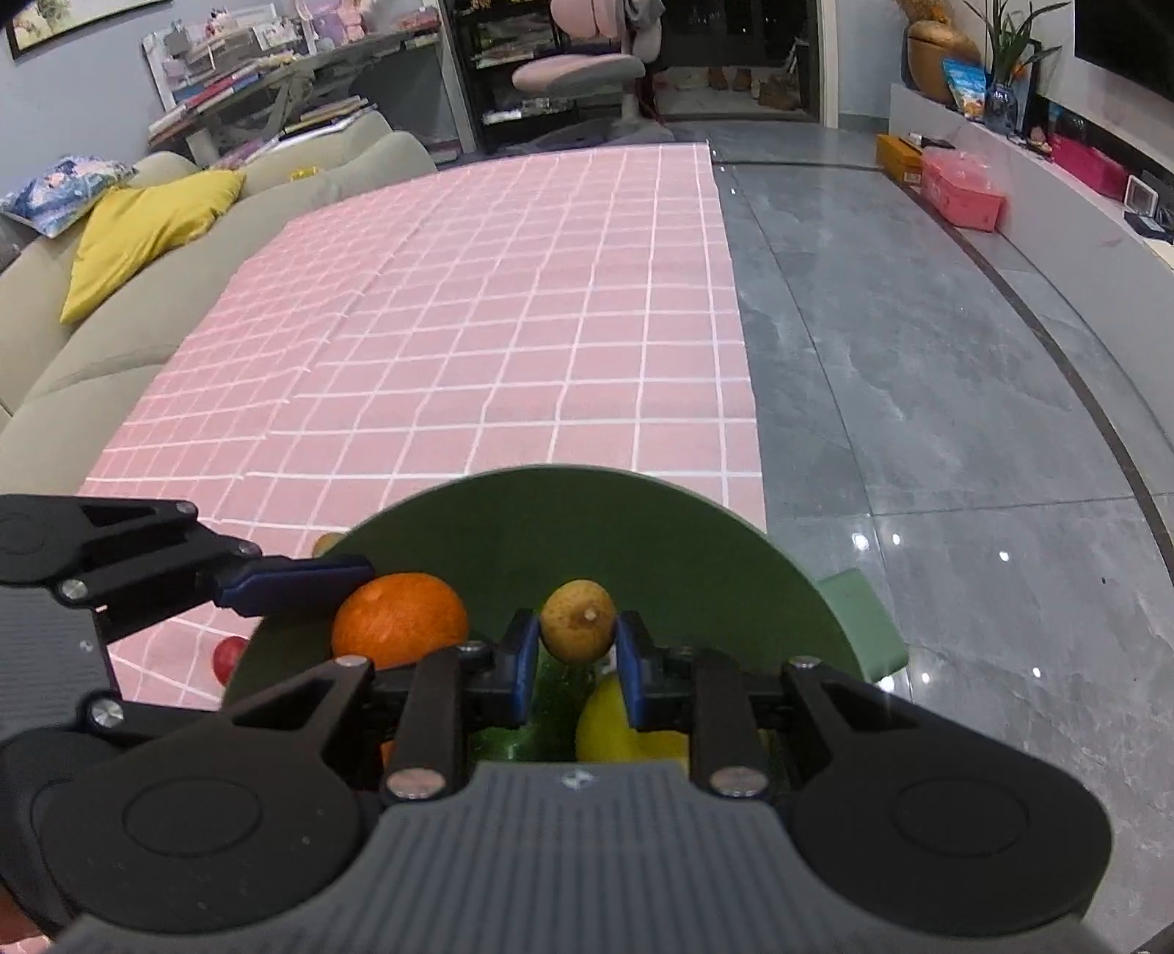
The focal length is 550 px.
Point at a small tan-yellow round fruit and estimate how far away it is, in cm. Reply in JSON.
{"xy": [579, 620], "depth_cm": 13.5}
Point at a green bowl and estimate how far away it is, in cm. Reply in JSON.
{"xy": [661, 528], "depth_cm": 18.0}
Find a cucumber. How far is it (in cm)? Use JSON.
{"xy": [558, 704], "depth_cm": 17.8}
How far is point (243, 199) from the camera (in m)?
1.01
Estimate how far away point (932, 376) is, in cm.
86.6
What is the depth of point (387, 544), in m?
0.18
